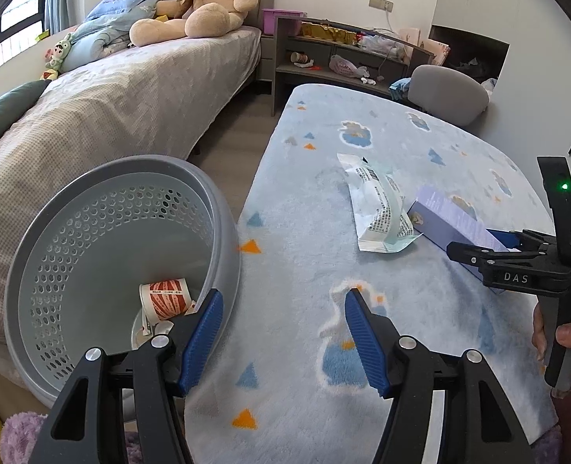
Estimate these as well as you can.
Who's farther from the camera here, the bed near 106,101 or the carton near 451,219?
the bed
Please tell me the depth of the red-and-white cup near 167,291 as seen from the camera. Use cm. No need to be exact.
about 34 cm
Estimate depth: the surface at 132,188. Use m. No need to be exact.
about 0.25 m
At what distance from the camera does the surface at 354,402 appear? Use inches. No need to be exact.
about 5 in
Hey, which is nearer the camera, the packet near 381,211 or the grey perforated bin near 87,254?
the packet
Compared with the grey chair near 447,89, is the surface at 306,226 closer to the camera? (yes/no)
yes
